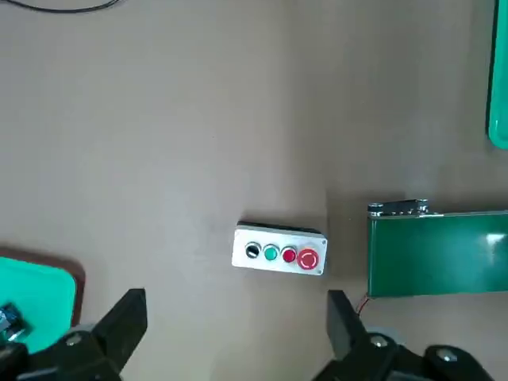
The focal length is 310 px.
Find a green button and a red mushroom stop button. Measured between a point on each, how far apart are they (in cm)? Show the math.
Green button: at (271, 252), depth ≈ 55.4 cm
Red mushroom stop button: at (307, 259), depth ≈ 54.6 cm
Difference in the image plane ≈ 6.6 cm
Depth difference = 55.4 − 54.6 = 0.8 cm
Straight-line distance = √(difference in the image plane² + depth difference²) = √(6.6² + 0.8²) = 6.6 cm
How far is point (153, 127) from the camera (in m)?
0.596
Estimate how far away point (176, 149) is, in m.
0.602
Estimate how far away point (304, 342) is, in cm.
66.1
